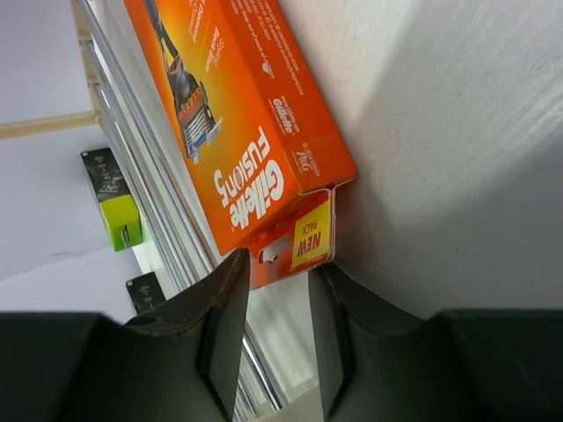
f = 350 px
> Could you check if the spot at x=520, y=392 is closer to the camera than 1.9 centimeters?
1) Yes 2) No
2
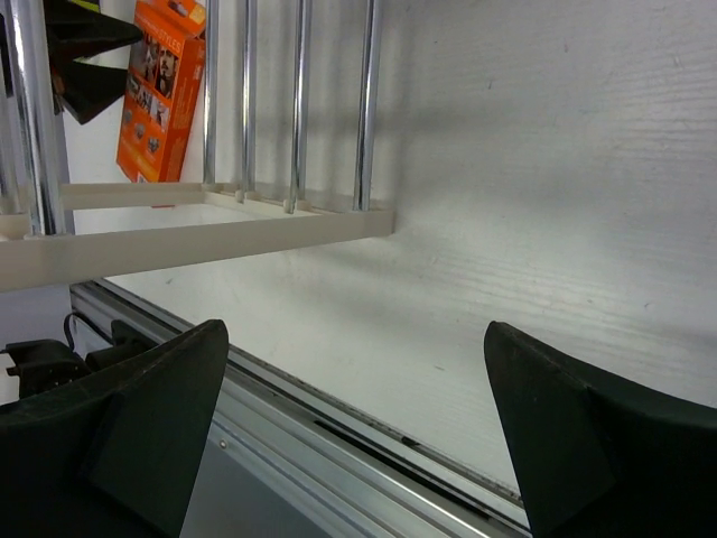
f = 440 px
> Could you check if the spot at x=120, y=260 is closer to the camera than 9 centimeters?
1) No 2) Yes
1
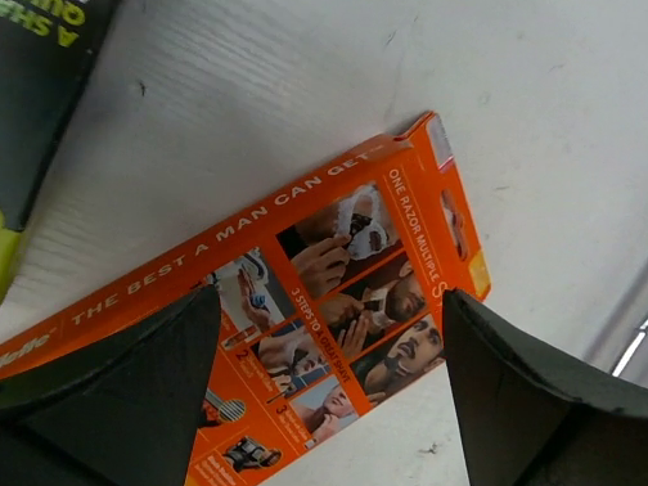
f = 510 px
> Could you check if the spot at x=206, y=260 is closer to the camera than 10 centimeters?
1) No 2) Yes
1
